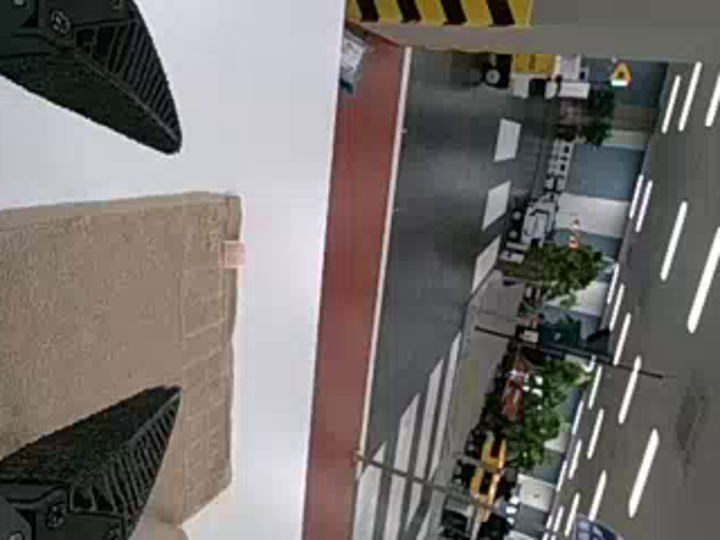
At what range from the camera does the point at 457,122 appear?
4.29m

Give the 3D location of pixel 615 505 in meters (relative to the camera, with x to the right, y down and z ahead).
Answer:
(3.841, 3.541, 7.190)

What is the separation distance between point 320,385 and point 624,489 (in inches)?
249.13

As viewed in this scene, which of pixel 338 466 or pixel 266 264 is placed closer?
pixel 266 264

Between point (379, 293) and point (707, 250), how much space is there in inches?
187.94

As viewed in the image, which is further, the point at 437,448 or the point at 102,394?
the point at 437,448

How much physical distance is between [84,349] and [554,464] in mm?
13517

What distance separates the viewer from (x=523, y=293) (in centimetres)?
1043.1

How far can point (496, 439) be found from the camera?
947.5 cm

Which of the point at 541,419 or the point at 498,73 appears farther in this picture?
the point at 541,419

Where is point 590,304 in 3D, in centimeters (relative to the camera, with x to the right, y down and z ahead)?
(590.1, 89.3, 1229.4)

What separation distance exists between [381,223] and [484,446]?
23.148ft

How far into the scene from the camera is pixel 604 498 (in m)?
8.00

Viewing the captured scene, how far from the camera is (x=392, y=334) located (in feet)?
12.53

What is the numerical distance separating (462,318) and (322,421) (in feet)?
12.31

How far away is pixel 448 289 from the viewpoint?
5353 mm

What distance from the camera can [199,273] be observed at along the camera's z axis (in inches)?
17.08

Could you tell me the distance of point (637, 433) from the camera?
704.1cm

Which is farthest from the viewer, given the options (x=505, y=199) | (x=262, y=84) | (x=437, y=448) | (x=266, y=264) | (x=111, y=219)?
(x=505, y=199)

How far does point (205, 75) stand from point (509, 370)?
1227.0 cm

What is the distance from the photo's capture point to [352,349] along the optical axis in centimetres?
310.7

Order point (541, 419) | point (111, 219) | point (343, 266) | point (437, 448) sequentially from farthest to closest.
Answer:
point (541, 419) > point (437, 448) > point (343, 266) > point (111, 219)

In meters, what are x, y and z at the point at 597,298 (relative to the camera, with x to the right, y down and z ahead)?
(6.043, 0.717, 12.225)
